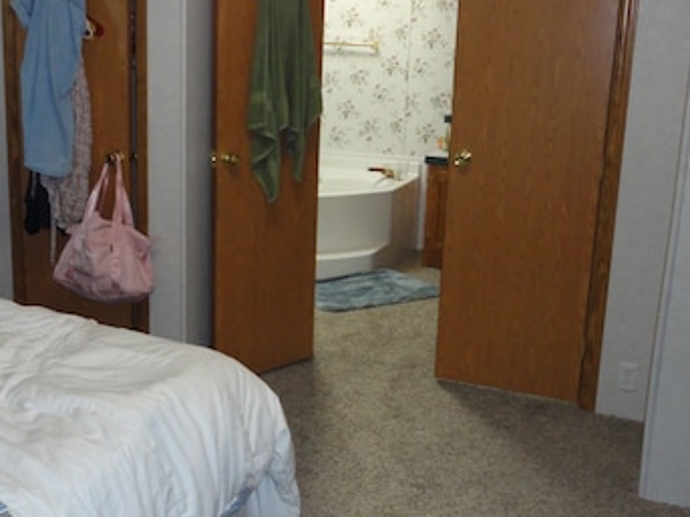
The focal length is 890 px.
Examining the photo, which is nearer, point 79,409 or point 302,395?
point 79,409

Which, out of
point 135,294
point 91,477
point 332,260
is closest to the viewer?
point 91,477

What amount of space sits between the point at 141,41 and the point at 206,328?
1256mm

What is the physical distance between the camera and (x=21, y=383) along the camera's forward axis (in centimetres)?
196

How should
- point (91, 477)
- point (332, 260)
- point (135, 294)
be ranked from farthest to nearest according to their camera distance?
point (332, 260)
point (135, 294)
point (91, 477)

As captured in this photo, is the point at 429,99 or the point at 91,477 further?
the point at 429,99

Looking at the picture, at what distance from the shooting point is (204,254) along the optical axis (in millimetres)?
3786

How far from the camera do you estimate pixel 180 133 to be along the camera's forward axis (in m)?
3.53

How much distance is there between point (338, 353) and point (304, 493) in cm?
138

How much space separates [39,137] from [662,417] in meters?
2.57

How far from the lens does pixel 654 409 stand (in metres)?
3.02

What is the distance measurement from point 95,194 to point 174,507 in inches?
75.9

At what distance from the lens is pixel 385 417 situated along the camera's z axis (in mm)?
3603

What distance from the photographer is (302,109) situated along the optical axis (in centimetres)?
377

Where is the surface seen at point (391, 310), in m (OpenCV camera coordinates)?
(0.24, 0.29, 4.97)

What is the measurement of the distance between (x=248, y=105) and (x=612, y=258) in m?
1.58

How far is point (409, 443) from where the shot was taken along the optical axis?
3388 millimetres

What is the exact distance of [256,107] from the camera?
11.8ft

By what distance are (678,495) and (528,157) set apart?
4.57 feet

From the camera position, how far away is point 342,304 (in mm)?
5031

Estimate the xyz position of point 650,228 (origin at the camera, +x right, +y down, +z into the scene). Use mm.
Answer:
(1169, -120, 3610)

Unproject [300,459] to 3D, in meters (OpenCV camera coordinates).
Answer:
(-0.16, 0.72, 3.18)

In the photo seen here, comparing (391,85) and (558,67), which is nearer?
(558,67)
